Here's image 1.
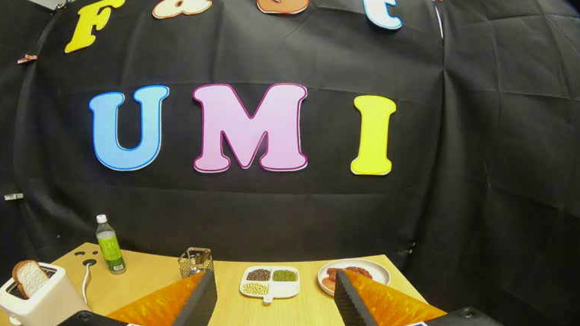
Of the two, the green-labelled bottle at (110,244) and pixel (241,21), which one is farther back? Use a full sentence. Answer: Between the green-labelled bottle at (110,244) and pixel (241,21), the greater distance from the camera belongs to pixel (241,21).
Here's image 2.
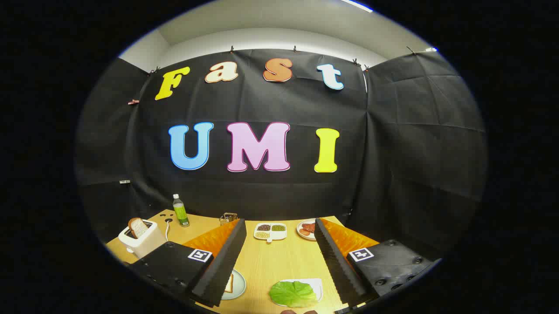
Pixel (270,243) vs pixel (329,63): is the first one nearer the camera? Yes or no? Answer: yes
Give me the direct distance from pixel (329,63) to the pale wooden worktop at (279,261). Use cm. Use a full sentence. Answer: Pixel (329,63) and the pale wooden worktop at (279,261) sit about 144.8 centimetres from each other.
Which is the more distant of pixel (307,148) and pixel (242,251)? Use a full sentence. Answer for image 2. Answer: From the camera's viewpoint, the farther of pixel (307,148) and pixel (242,251) is pixel (307,148).
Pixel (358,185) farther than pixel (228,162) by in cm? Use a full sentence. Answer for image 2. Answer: The distance from the camera to pixel (358,185) minus the distance to pixel (228,162) comes out to 13.7 centimetres.
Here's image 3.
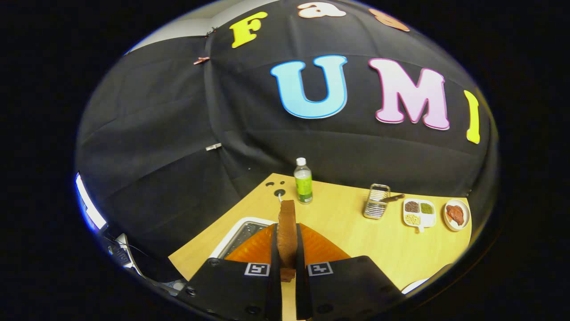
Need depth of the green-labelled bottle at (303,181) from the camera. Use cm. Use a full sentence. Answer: Seen from the camera, the green-labelled bottle at (303,181) lies at a depth of 52.5 centimetres.
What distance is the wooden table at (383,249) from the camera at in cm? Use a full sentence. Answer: In this image, the depth of the wooden table at (383,249) is roughly 30.0 centimetres.
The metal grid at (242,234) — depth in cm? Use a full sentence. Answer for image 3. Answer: Judging by eye, the metal grid at (242,234) is 29.7 centimetres from the camera.
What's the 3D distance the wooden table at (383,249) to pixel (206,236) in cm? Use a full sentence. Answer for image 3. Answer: The 3D distance between the wooden table at (383,249) and pixel (206,236) comes to 62.0 centimetres.
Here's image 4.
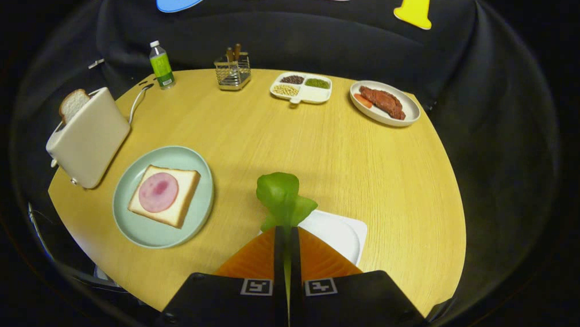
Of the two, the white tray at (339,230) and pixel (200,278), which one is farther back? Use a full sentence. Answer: As for the white tray at (339,230) and pixel (200,278), the farther away is the white tray at (339,230).
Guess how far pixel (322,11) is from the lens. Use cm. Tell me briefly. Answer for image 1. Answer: The range from the camera to pixel (322,11) is 75.1 centimetres.
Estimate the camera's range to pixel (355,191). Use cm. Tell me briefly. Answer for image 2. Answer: Looking through the camera, pixel (355,191) is about 91.7 centimetres away.
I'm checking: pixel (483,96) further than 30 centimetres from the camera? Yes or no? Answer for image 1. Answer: yes
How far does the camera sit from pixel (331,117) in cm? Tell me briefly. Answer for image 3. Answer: The distance between the lens and pixel (331,117) is 55.9 centimetres.
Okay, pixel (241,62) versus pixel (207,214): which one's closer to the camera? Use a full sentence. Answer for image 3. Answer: From the camera's viewpoint, the closer of pixel (241,62) and pixel (207,214) is pixel (241,62).
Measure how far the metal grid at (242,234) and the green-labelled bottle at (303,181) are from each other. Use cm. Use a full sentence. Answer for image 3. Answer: As the crow flies, the metal grid at (242,234) to the green-labelled bottle at (303,181) is 30.4 centimetres.
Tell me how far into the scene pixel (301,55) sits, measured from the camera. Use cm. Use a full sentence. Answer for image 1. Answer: The distance between the camera and pixel (301,55) comes out to 75.8 centimetres.
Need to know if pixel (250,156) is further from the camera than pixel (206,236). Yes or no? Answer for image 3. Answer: yes
